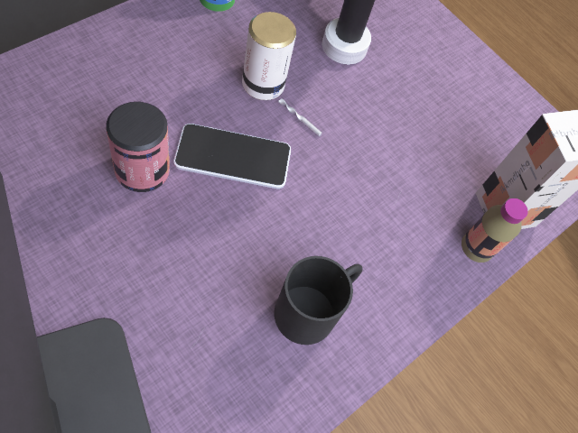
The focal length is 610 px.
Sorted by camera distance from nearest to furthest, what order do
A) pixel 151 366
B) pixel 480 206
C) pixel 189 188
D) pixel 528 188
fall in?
pixel 151 366, pixel 528 188, pixel 189 188, pixel 480 206

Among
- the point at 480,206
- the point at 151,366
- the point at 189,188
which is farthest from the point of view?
the point at 480,206

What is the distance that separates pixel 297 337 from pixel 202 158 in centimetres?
28.8

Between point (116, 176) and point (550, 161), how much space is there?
0.552m

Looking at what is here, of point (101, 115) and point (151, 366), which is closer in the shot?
point (151, 366)

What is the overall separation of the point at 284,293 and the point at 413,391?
109.8 cm

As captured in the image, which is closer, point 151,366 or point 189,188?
point 151,366

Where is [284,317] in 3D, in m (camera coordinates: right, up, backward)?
(-0.006, -0.120, -0.732)

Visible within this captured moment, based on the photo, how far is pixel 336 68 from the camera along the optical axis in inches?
38.86

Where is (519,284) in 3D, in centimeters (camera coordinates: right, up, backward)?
(70.1, -20.7, -186.8)

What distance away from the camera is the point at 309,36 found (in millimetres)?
1010

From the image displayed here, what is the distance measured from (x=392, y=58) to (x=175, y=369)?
60.8 cm

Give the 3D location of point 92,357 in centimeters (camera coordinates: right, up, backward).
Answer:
(-22.9, -16.5, -71.6)

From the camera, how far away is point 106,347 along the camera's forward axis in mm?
724

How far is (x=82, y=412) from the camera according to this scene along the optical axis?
688 millimetres

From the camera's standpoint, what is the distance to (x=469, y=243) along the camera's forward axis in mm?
848

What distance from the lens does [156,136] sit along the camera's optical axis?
0.749 m

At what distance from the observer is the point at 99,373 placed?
0.709 metres

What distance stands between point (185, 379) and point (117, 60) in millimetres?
492

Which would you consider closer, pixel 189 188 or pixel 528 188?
pixel 528 188

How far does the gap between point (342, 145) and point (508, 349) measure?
1122 millimetres

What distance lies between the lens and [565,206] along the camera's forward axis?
3.049 feet

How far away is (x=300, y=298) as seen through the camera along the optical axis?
31.28 inches
